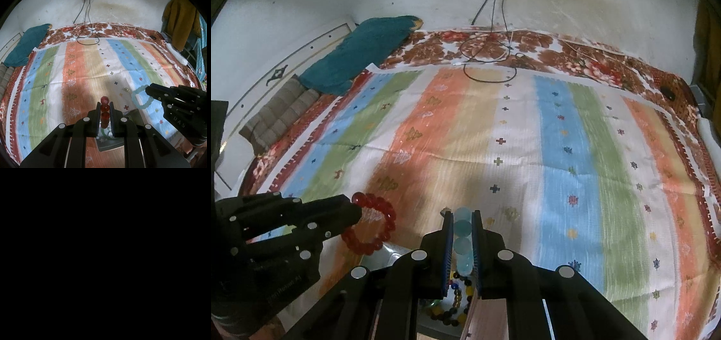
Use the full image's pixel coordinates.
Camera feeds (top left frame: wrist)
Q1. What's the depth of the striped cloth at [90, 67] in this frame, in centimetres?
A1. Roughly 38.3 centimetres from the viewpoint.

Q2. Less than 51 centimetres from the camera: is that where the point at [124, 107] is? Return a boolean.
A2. true

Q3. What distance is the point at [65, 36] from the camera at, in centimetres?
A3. Its depth is about 57.0 centimetres.

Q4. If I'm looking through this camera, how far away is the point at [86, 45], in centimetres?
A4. The camera is 49.8 centimetres from the point at [86, 45].

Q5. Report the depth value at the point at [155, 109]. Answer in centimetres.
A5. Roughly 28.0 centimetres from the viewpoint.

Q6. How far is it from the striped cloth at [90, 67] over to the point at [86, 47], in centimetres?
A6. I'd say 21.0 centimetres.

